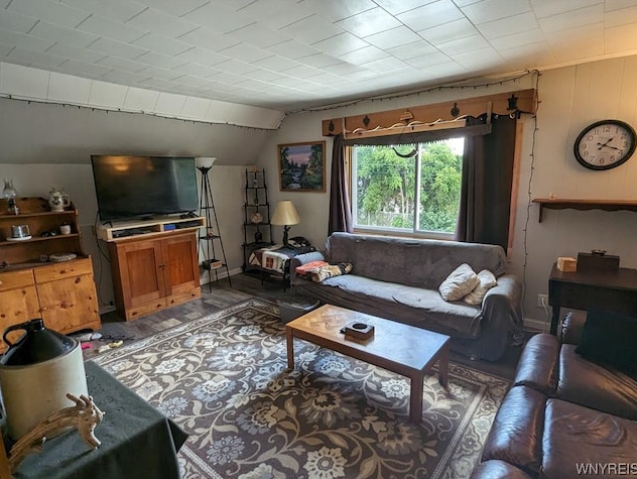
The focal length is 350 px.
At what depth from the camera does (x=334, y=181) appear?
442cm

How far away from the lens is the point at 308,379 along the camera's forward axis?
102 inches

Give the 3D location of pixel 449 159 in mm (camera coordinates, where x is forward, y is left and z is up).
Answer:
(3659, -1369, 835)

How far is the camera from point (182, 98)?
145 inches

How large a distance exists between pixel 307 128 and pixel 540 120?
2.68 m

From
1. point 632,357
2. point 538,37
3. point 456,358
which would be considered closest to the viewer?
point 632,357

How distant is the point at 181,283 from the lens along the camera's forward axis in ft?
14.0

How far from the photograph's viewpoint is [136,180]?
3810 millimetres

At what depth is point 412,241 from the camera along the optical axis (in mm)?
3698

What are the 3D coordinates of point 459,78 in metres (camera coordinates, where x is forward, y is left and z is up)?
(3.27, -1.32, 1.51)

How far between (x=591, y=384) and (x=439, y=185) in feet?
8.00

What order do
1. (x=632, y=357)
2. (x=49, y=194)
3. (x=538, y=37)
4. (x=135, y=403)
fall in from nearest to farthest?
(x=135, y=403)
(x=632, y=357)
(x=538, y=37)
(x=49, y=194)

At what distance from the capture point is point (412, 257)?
3.64 meters

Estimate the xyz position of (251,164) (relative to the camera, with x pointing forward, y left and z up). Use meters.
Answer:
(5.49, 1.06, 1.17)

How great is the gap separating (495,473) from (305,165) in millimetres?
4087

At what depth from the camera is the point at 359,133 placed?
4.12 meters

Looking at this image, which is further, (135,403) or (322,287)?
(322,287)

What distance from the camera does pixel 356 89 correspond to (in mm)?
3596

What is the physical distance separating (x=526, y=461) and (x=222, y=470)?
144 centimetres

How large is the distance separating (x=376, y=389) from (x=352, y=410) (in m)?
0.29

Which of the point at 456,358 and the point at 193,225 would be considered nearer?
the point at 456,358

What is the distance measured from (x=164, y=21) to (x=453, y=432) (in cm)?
287

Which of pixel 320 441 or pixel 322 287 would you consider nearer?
pixel 320 441
